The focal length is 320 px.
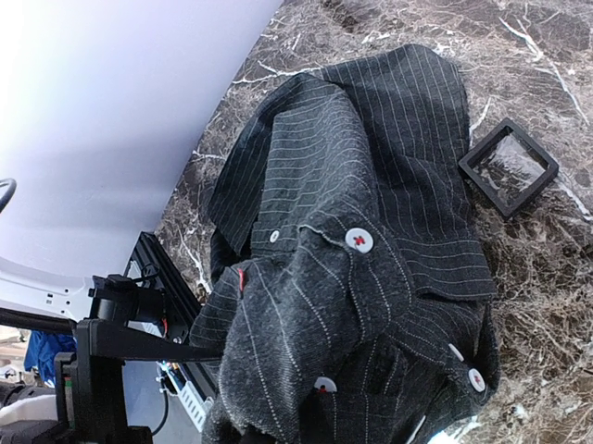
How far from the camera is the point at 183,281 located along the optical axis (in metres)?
0.515

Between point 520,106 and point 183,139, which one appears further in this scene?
point 183,139

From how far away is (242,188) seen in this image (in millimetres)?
398

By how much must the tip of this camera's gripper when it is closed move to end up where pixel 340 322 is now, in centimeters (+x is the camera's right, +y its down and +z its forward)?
(1.9, -1.4, 2.1)

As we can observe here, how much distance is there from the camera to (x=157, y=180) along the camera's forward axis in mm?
638

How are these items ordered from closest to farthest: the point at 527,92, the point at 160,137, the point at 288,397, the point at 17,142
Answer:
1. the point at 288,397
2. the point at 527,92
3. the point at 17,142
4. the point at 160,137

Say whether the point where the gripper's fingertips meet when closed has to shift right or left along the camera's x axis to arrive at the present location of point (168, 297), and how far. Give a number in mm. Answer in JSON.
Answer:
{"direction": "left", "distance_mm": 208}

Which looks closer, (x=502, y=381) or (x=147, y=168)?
(x=502, y=381)

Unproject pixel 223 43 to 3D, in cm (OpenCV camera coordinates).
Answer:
(-13.2, -36.9, 57.5)

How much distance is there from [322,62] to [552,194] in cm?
35.7

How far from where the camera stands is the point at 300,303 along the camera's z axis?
11.5 centimetres

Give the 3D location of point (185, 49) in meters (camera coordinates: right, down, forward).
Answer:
(-0.202, -0.343, 0.542)

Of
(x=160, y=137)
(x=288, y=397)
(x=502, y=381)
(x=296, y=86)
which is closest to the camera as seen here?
(x=288, y=397)

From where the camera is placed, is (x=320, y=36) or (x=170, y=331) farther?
(x=170, y=331)

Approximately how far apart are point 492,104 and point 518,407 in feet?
0.932

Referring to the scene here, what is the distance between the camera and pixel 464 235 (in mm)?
235

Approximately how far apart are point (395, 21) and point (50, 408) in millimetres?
536

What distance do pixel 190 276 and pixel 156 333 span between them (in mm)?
144

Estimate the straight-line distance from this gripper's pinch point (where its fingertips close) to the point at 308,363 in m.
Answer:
0.011

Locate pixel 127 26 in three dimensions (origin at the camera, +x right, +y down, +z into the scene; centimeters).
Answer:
(-29.6, -36.3, 45.6)

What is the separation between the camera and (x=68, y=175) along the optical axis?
51.5 cm

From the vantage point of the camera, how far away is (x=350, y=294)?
12.2 centimetres

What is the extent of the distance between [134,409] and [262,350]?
638 mm

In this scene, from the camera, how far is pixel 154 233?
682 millimetres

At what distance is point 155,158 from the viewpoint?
61.1cm

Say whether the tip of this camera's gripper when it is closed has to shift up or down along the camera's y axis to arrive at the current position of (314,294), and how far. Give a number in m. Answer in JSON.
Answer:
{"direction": "up", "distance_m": 0.025}

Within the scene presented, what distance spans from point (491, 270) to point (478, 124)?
0.473 feet
